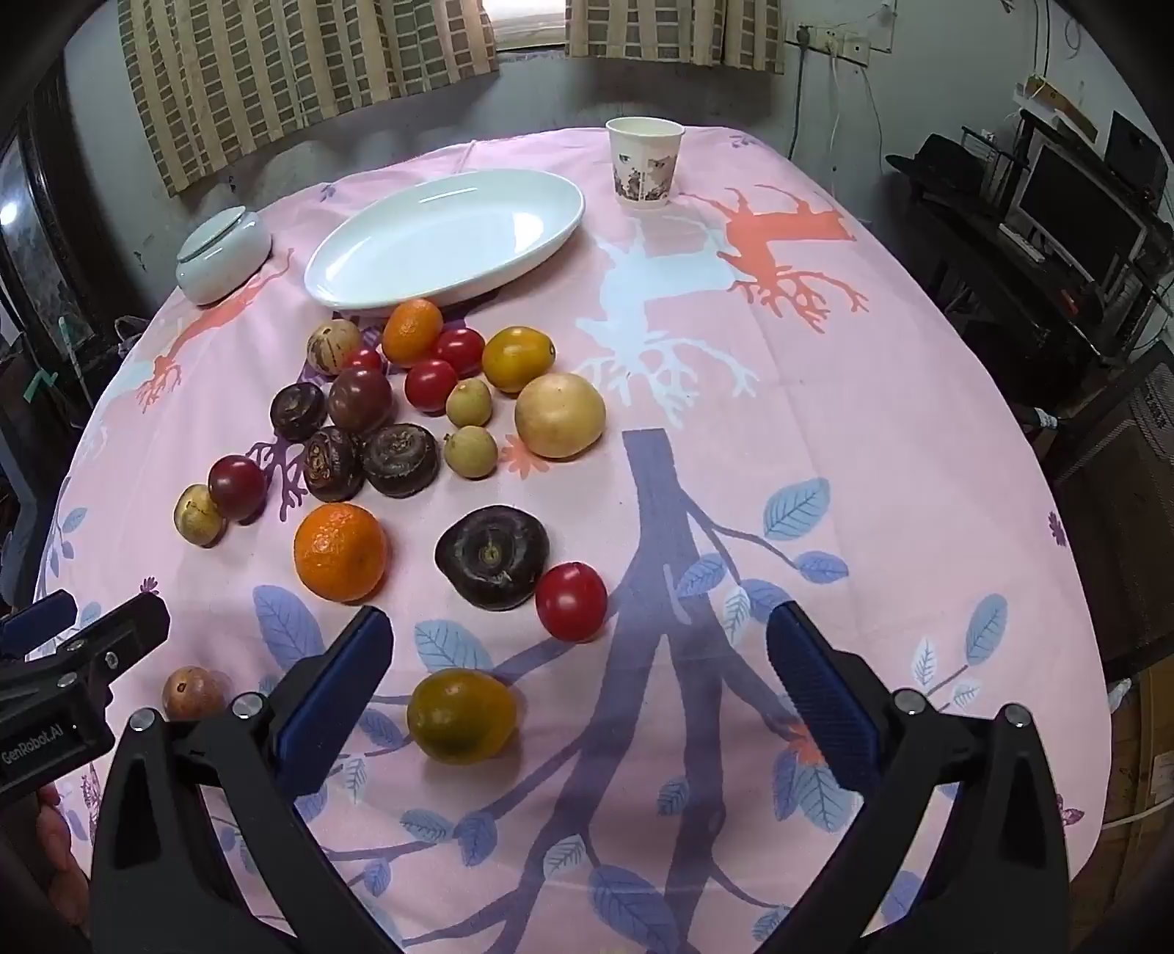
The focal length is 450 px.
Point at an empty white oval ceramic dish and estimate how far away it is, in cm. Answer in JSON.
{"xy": [439, 239], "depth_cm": 36.5}
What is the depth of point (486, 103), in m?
0.757
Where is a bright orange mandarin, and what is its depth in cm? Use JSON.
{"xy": [340, 551], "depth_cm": 17.4}
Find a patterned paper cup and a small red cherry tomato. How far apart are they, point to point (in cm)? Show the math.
Patterned paper cup: pixel (644, 166), depth ~ 33.1 cm
Small red cherry tomato: pixel (571, 601), depth ~ 17.3 cm
Gap in the image plane ~ 33.4 cm
Depth gap = 33.1 - 17.3 = 15.8 cm
Straight-line distance = sqrt(gap in the image plane**2 + depth gap**2) = sqrt(33.4**2 + 15.8**2) = 36.9 cm
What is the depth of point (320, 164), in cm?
78.5
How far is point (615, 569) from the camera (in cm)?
20.2
